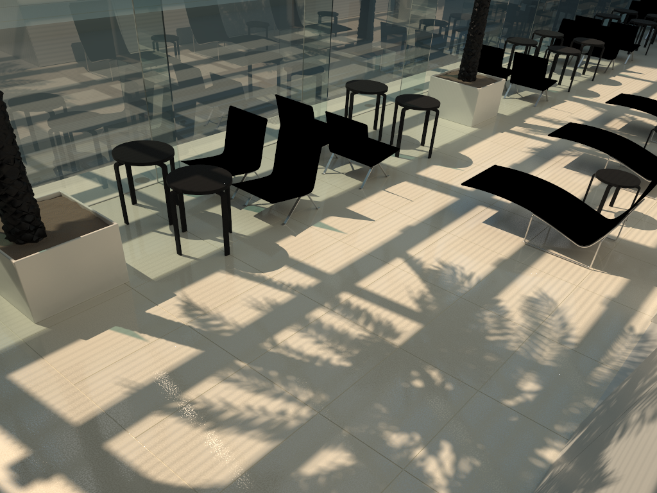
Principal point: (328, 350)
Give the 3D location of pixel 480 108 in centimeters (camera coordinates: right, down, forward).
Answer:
(271, -432, 997)

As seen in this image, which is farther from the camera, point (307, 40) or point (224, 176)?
point (307, 40)

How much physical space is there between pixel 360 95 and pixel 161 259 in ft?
19.0

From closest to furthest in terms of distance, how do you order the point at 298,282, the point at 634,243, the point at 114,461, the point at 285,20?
the point at 114,461 → the point at 298,282 → the point at 634,243 → the point at 285,20

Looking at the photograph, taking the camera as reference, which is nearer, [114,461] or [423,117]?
[114,461]

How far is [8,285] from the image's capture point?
5.06 m

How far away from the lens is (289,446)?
4175mm

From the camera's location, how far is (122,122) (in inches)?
264

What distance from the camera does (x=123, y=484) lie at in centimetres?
383

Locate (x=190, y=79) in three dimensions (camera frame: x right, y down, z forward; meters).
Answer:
(-1.76, -3.46, 7.15)

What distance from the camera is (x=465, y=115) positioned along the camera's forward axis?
999 centimetres

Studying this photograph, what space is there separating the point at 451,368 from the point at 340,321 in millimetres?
1155

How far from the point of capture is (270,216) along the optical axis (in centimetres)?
695

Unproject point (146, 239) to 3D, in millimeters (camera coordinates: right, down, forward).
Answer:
(-2064, -1265, 6347)

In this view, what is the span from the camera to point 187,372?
15.5ft

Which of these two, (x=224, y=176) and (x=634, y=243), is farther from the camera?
(x=634, y=243)

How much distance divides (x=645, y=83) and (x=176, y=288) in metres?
13.1

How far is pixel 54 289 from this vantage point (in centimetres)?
507

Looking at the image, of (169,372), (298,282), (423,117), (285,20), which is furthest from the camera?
(423,117)

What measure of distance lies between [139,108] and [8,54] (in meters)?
1.57

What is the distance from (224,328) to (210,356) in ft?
1.32

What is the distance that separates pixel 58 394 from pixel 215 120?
487 cm

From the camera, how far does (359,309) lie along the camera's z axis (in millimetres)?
5559
